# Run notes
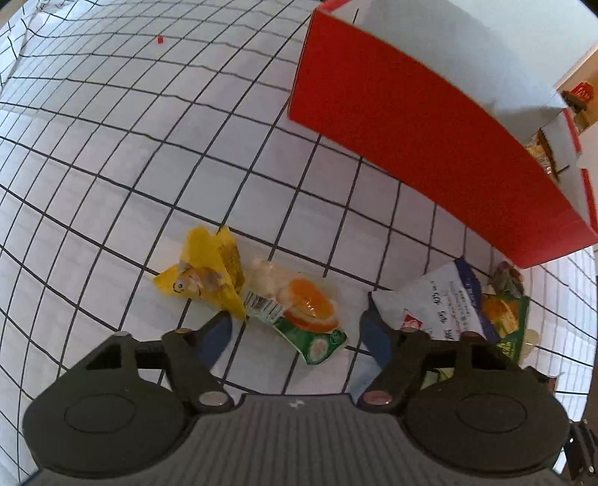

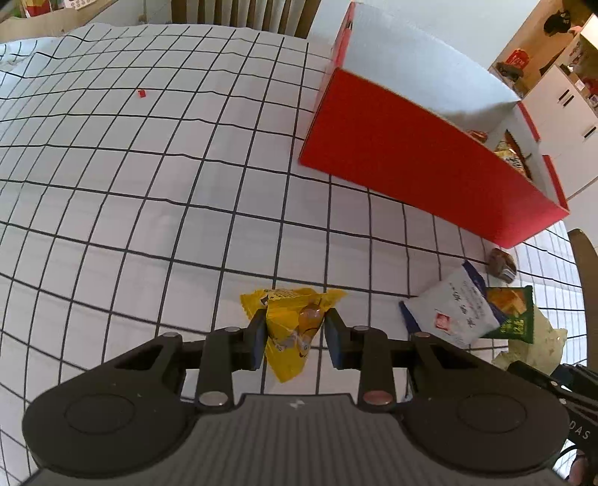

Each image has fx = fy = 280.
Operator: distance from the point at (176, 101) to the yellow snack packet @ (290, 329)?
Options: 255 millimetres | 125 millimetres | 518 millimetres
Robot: 255 millimetres
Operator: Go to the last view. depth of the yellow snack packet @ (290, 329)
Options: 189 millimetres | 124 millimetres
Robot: 124 millimetres
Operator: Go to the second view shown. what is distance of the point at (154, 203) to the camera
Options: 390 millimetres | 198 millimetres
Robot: 198 millimetres
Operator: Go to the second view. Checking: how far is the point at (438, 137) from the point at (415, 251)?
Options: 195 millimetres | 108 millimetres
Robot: 108 millimetres
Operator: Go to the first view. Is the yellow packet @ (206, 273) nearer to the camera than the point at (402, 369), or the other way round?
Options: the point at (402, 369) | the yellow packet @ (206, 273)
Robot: the point at (402, 369)
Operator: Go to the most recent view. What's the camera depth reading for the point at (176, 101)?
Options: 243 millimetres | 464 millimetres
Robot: 243 millimetres
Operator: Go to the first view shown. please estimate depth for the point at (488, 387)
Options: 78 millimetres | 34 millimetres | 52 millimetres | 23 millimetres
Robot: 52 millimetres
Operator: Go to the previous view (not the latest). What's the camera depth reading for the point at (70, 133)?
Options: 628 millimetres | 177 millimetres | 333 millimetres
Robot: 177 millimetres
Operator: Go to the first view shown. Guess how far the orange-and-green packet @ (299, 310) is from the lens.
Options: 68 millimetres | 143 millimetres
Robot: 143 millimetres
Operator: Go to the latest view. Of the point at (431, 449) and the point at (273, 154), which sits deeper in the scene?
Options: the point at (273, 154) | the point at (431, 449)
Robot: the point at (273, 154)
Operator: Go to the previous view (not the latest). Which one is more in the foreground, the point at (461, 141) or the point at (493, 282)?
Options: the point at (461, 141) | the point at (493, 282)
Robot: the point at (461, 141)
